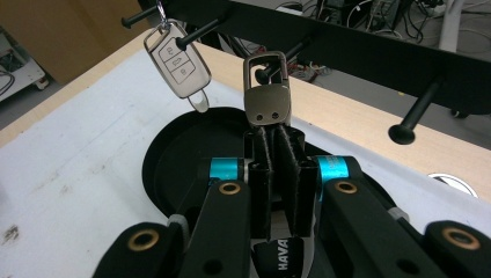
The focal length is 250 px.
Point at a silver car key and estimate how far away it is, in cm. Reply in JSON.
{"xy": [181, 66], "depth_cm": 22.5}
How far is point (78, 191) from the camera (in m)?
0.331
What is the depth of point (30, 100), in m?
1.533
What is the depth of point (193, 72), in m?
0.231
